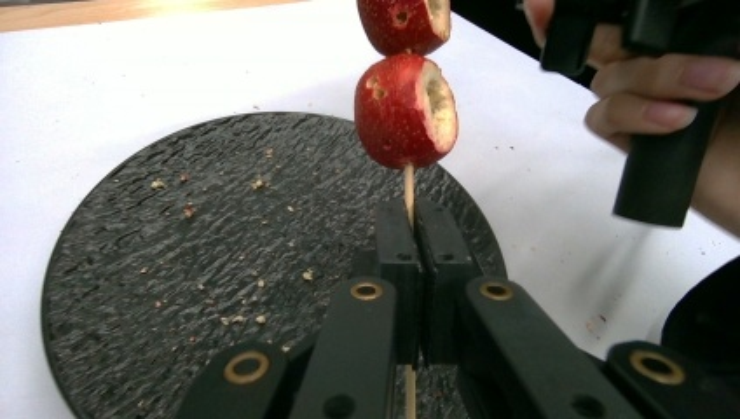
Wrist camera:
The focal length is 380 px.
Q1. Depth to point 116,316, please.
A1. 15.0 centimeters

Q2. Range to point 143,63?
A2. 29.6 centimeters

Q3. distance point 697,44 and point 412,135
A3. 11.9 centimeters

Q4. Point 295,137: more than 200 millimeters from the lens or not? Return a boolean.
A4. True

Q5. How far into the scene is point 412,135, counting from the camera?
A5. 9.0 centimeters

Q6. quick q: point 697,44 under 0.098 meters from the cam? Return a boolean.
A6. False

